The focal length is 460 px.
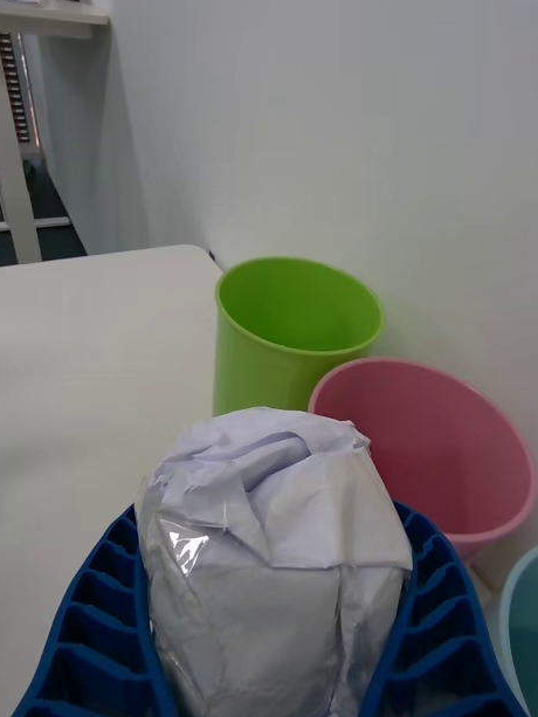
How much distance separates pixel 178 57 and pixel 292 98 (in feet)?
1.381

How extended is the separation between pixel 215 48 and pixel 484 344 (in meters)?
0.657

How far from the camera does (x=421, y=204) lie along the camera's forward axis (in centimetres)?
46.5

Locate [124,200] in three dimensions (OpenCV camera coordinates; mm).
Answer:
(-457, -500, 1450)

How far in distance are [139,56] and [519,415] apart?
112.9 cm

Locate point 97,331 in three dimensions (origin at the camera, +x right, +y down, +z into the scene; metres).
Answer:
(-0.261, -0.041, 0.699)

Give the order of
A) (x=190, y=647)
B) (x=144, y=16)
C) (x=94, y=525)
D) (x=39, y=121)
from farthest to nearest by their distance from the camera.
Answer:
(x=39, y=121) > (x=144, y=16) > (x=94, y=525) > (x=190, y=647)

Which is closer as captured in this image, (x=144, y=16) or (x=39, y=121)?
(x=144, y=16)

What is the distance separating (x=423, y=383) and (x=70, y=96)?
2.022m

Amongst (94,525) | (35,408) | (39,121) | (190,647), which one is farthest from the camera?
(39,121)

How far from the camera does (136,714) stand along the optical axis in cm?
7.8

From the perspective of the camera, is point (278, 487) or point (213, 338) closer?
point (278, 487)

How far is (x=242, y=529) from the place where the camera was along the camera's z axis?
0.091 m

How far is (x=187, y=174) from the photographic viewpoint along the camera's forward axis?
0.967 m

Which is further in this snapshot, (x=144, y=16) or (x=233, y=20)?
(x=144, y=16)

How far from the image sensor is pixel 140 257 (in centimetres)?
88.3

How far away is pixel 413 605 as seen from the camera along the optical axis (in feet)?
0.302

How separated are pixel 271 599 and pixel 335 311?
451 millimetres

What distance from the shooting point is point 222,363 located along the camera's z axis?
44.5 centimetres

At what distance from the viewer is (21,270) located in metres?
0.793

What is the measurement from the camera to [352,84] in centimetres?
51.1

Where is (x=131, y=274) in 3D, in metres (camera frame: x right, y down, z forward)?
(-0.250, -0.153, 0.834)

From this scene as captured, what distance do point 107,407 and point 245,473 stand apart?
20.75 inches
